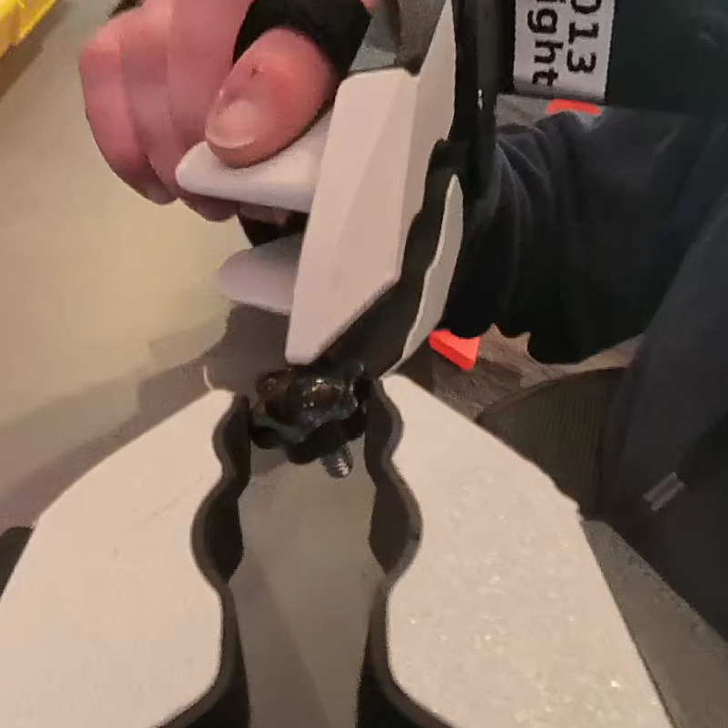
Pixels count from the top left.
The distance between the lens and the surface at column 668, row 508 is 29 centimeters.
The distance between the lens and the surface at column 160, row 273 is 37 centimeters.
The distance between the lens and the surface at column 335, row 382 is 13 centimeters.
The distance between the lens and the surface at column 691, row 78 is 23 centimeters.
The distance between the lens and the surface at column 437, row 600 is 8 centimeters.
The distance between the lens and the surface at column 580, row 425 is 36 centimeters.
